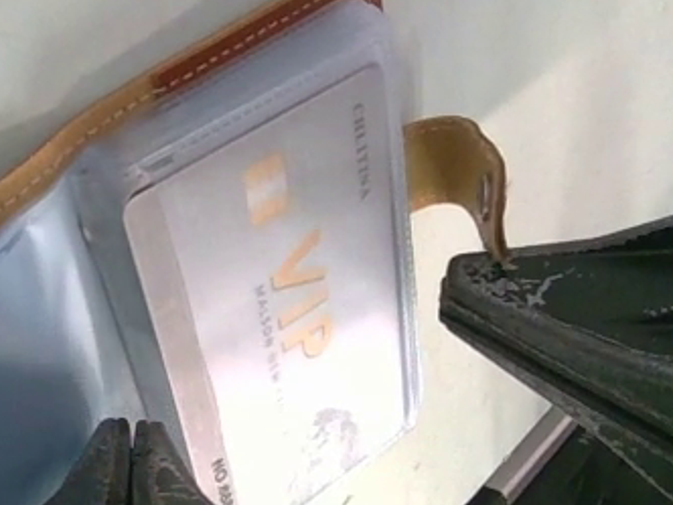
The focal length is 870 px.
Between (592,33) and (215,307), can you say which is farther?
(592,33)

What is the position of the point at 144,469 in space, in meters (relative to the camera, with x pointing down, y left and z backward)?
(0.029, 0.025, -0.113)

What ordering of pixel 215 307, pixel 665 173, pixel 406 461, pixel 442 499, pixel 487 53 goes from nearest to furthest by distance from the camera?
pixel 215 307 → pixel 487 53 → pixel 406 461 → pixel 442 499 → pixel 665 173

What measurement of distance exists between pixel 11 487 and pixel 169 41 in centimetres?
7.6

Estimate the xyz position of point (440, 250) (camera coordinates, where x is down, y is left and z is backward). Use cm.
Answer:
(0.0, -2.6, -23.9)

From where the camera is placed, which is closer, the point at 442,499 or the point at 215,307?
the point at 215,307

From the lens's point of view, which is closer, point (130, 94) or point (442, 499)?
point (130, 94)

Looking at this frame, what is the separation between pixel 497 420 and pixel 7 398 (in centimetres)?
21.4

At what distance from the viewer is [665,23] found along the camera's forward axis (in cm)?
31.5

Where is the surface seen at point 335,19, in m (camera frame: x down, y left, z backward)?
(-0.040, 0.001, -0.159)

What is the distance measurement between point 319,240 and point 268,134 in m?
0.024

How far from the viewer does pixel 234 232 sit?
0.464 ft

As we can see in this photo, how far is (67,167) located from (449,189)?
9.9 centimetres

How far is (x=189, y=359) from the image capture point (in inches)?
5.63

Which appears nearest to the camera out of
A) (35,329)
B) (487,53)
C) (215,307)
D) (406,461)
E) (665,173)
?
(35,329)

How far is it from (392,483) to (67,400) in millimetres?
148

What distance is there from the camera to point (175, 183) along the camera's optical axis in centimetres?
13.0

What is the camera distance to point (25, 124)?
0.410 ft

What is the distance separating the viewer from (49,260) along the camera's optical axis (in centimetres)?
12.1

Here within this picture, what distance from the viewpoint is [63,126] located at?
5.09 inches

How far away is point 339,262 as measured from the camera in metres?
0.163

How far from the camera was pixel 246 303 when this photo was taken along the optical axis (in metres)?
0.149
